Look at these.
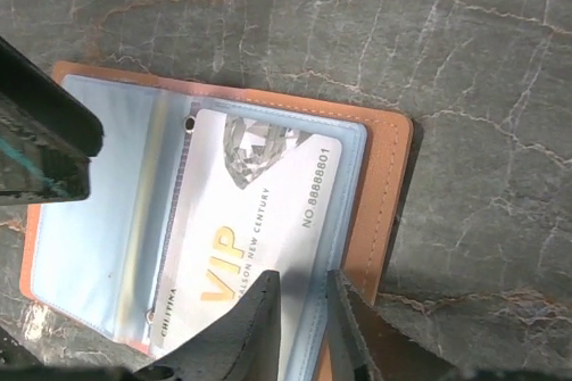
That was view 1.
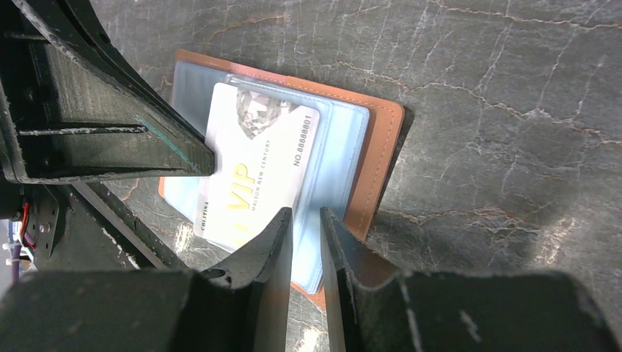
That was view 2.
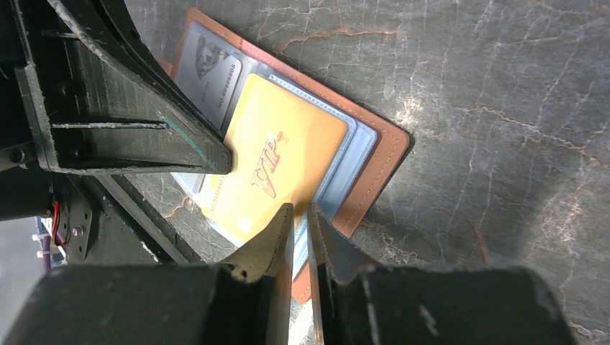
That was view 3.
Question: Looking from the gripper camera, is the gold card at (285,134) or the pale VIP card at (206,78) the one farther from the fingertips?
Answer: The pale VIP card.

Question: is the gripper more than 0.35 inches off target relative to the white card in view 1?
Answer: Yes.

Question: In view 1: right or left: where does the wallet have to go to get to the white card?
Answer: Left.

